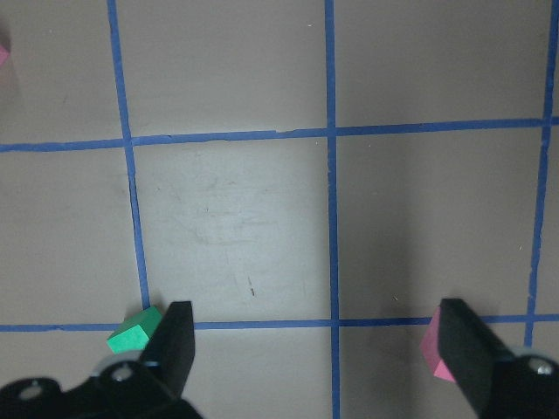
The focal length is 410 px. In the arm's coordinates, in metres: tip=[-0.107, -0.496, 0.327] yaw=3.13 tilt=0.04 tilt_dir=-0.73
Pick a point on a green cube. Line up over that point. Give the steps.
Green cube: at (133, 335)
Going straight down, the gripper lands at: (310, 190)
Offset right in the image ≈ -0.215 m
Offset up in the image ≈ -0.169 m
Image right, in the arm's axes = (cos(yaw), sin(yaw)) = (cos(3.13), sin(3.13)) = (-1.000, 0.012)
Image up, in the arm's axes = (-sin(yaw), cos(yaw)) = (-0.012, -1.000)
Move = offset right × image right + offset up × image up = -0.215 × (-1.000, 0.012) + (-0.169) × (-0.012, -1.000) = (0.217, 0.166) m
Target = tip + move = (-0.107, -0.496) + (0.217, 0.166) = (0.110, -0.330) m
Distance to move = √(0.217² + 0.166²) = 0.273 m
Lined up already (within 0.02 m)? 0.273 ≥ 0.02, so no
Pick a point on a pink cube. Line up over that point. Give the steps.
Pink cube: at (430, 344)
Going straight down, the gripper lands at: (310, 190)
Offset right in the image ≈ 0.142 m
Offset up in the image ≈ -0.189 m
Image right, in the arm's axes = (cos(yaw), sin(yaw)) = (cos(3.13), sin(3.13)) = (-1.000, 0.012)
Image up, in the arm's axes = (-sin(yaw), cos(yaw)) = (-0.012, -1.000)
Move = offset right × image right + offset up × image up = 0.142 × (-1.000, 0.012) + (-0.189) × (-0.012, -1.000) = (-0.140, 0.191) m
Target = tip + move = (-0.107, -0.496) + (-0.140, 0.191) = (-0.247, -0.305) m
Distance to move = √((-0.140)² + 0.191²) = 0.237 m
Lined up already (within 0.02 m)? 0.237 ≥ 0.02, so no
